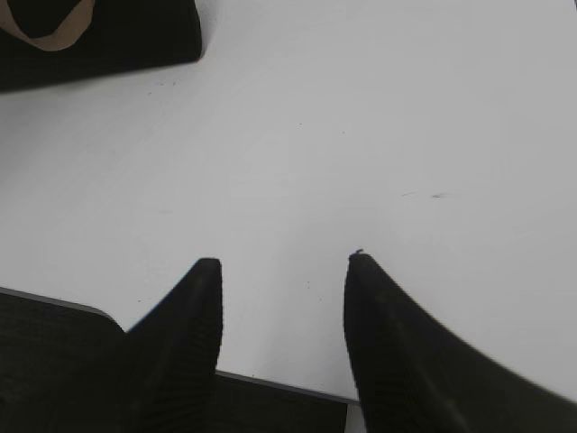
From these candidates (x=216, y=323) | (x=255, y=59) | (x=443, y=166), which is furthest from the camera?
(x=255, y=59)

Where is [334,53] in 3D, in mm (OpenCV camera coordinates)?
(47, -157, 476)

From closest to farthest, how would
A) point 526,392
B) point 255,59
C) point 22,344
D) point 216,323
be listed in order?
point 526,392
point 216,323
point 22,344
point 255,59

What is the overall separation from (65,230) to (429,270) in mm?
291

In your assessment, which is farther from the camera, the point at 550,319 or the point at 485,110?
the point at 485,110

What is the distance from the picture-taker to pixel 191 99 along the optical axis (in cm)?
43.3

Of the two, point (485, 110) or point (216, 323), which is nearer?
point (216, 323)

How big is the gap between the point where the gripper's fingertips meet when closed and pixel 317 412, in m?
0.22

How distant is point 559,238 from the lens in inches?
14.72

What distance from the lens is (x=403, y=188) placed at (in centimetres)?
39.2

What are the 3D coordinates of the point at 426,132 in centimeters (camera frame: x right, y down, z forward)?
(13.1, -6.5, 42.6)

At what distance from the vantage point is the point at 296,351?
1.035 feet

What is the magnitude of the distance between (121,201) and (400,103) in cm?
28.0

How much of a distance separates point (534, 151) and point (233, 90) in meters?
0.29

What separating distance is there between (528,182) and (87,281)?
1.249 ft

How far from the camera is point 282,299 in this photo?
33.4cm

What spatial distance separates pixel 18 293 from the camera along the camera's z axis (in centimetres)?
32.6

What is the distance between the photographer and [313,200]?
38.1 centimetres

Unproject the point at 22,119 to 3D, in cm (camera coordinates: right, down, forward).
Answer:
(-24.6, -7.4, 41.0)

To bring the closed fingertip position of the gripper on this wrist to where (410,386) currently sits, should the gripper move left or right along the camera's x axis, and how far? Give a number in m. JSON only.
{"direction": "right", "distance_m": 0.020}

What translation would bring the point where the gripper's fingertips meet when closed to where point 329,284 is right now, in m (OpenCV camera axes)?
(0.031, 0.040, 0.221)

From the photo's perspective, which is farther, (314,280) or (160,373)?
(314,280)

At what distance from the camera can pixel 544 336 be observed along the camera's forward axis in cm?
33.1

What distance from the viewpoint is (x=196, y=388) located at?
8.9 cm

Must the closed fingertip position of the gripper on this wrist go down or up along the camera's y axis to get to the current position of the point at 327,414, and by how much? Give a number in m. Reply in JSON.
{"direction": "down", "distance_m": 0.120}

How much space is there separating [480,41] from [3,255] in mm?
507

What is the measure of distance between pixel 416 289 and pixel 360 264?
0.25m
